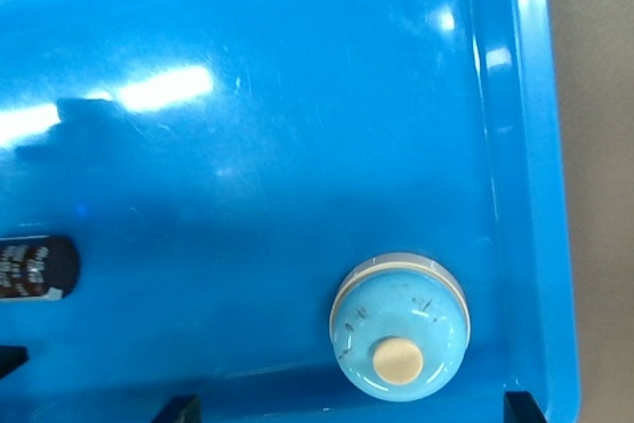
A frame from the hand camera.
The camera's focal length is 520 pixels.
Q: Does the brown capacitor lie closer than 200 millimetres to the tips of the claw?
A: Yes.
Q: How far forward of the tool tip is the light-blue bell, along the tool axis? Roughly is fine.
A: About 45 millimetres.
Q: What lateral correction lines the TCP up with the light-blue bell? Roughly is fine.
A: Right by 17 millimetres.
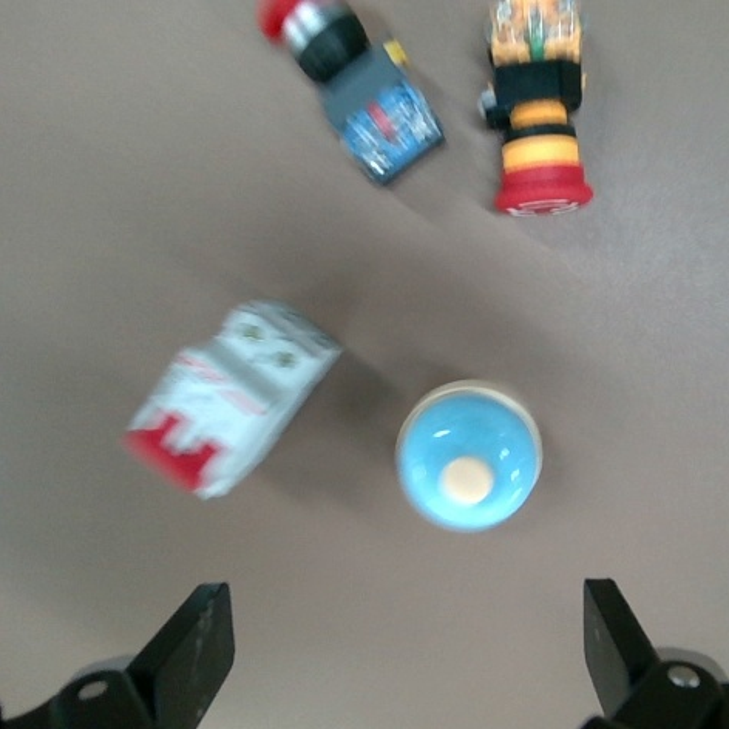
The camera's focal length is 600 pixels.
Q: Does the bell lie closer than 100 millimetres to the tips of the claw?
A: Yes.
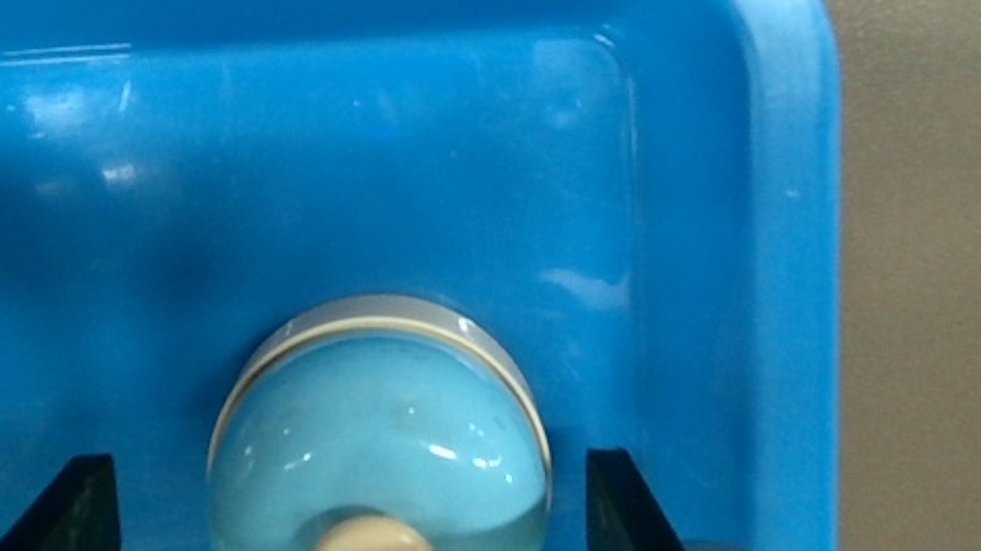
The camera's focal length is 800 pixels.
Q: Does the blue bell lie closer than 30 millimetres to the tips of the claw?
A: No.
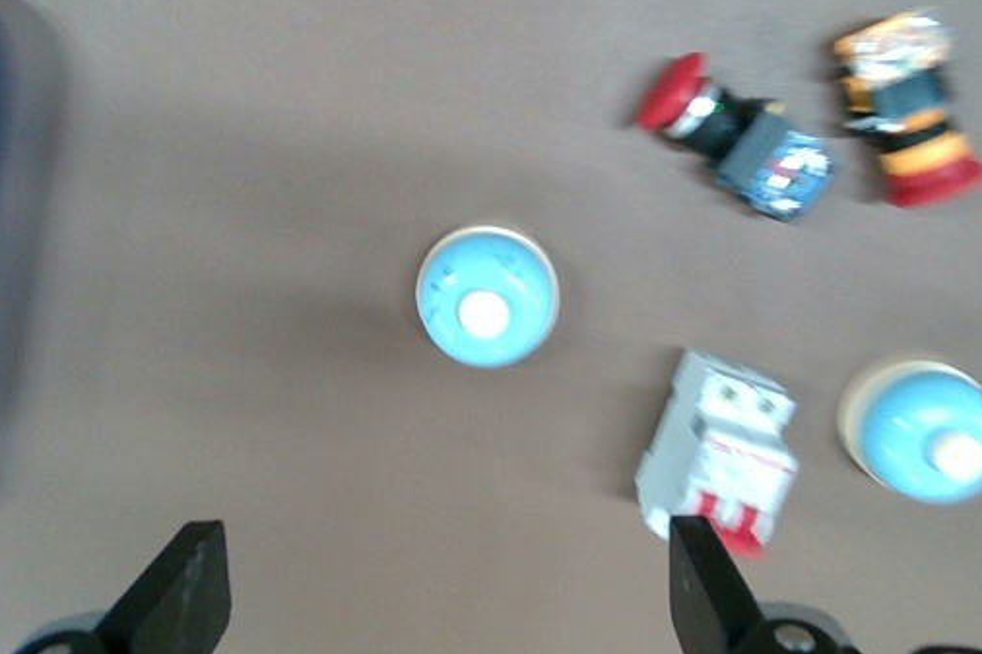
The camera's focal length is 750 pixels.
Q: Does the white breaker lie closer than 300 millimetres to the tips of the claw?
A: Yes.
